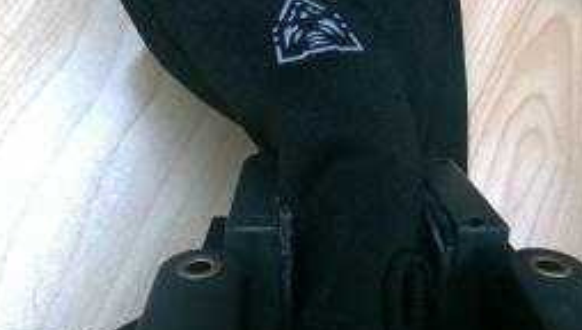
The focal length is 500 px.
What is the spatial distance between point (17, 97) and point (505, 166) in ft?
0.476

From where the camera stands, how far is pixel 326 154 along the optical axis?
0.091 meters

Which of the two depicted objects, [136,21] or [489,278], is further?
[136,21]

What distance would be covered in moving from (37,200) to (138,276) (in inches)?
1.32

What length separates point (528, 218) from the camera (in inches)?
5.79

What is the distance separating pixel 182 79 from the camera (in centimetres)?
11.8

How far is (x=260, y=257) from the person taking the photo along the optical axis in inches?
3.23

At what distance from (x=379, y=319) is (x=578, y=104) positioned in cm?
13.2

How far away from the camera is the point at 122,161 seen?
0.139m

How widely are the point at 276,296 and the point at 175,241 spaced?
56 millimetres

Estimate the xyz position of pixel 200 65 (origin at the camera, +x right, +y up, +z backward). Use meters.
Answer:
(-0.018, 0.020, -0.104)

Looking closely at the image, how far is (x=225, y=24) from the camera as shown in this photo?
0.101 meters

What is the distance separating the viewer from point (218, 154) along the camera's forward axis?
5.63 inches

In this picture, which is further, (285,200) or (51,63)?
(51,63)

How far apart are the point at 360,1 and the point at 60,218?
0.302 ft

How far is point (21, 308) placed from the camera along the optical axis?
0.121 meters

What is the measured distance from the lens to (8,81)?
0.144m

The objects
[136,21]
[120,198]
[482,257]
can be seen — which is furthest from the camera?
[120,198]

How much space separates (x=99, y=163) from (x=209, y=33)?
0.189ft

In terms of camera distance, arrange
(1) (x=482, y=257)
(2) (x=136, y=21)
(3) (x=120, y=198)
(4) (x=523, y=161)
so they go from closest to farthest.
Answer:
(1) (x=482, y=257) → (2) (x=136, y=21) → (3) (x=120, y=198) → (4) (x=523, y=161)

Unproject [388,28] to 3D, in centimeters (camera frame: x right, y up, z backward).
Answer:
(2.2, 3.0, -11.2)

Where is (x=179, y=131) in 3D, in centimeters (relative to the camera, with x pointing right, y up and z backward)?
(-3.2, 0.9, -14.4)

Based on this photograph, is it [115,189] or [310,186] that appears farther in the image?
[115,189]
